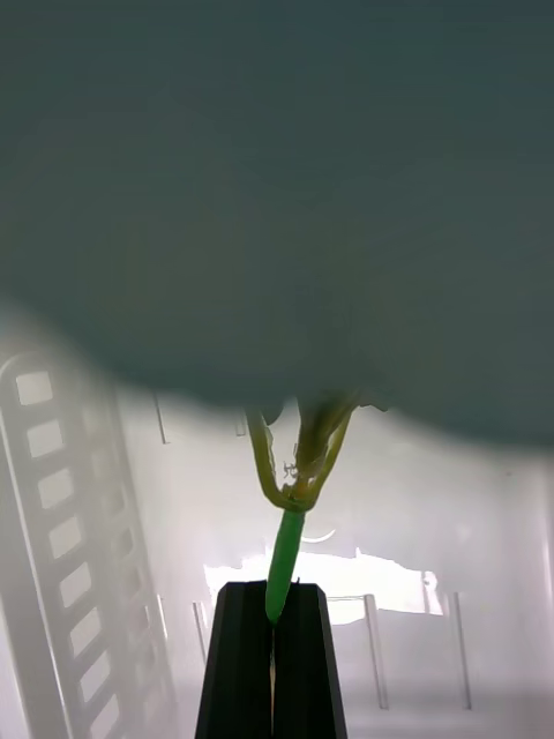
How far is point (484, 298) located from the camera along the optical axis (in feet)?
0.727

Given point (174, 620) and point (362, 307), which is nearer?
point (362, 307)

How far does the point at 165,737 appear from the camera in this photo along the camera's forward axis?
280 millimetres

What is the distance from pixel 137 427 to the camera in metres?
0.275

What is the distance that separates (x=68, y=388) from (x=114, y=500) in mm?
73

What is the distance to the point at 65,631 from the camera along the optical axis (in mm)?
214

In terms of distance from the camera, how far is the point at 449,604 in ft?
0.840

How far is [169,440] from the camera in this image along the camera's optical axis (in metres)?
0.274

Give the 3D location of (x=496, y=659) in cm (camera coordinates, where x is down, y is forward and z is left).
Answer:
(16.5, 25.4, -12.6)

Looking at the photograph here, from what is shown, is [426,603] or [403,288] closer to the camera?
[403,288]

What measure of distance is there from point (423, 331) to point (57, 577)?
0.703ft

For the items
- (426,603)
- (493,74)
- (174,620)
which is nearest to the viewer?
(493,74)

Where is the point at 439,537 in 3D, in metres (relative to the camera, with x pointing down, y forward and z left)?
(0.095, 0.254, -0.093)

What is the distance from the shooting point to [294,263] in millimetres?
232

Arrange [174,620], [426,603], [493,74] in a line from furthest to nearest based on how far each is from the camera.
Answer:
[174,620] > [426,603] > [493,74]

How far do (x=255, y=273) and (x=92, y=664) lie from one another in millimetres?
218

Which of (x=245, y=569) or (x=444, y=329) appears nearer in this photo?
(x=444, y=329)

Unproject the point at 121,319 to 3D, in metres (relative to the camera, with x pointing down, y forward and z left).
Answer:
(-0.028, 0.250, 0.084)

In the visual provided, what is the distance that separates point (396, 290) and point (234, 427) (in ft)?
0.391

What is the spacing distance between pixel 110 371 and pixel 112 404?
0.066 feet

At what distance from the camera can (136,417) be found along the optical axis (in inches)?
10.79

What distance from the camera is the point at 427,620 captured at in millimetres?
260

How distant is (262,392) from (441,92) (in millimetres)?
171
